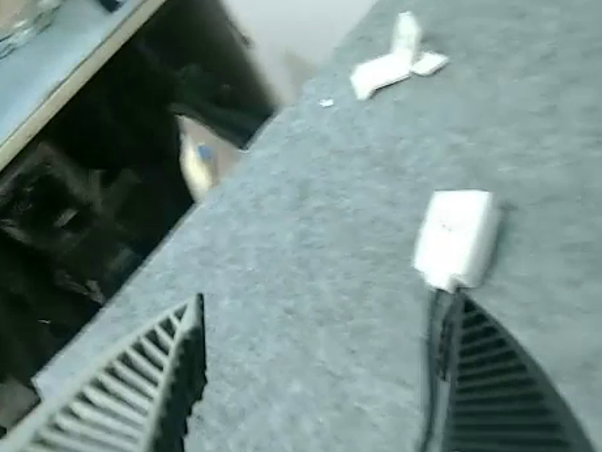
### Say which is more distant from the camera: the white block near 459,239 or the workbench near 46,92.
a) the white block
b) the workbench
b

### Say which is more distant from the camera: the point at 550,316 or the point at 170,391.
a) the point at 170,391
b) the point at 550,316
b

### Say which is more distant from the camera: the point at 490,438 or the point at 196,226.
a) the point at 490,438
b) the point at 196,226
b

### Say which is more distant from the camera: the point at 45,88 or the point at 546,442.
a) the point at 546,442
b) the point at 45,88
b

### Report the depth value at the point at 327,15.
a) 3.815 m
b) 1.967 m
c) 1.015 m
c

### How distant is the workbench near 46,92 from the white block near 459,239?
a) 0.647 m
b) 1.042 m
b

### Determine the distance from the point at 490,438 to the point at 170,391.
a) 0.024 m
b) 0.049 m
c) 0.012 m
b

